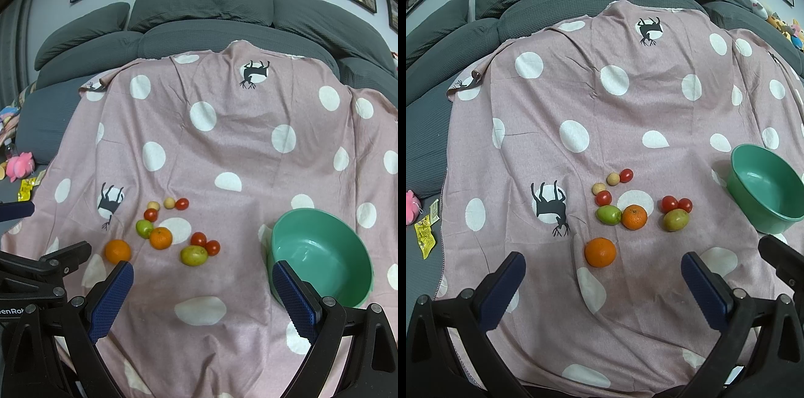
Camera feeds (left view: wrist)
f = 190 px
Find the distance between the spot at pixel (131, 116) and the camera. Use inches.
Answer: 16.9
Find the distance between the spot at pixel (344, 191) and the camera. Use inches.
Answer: 16.3
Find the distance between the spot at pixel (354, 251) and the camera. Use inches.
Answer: 10.5
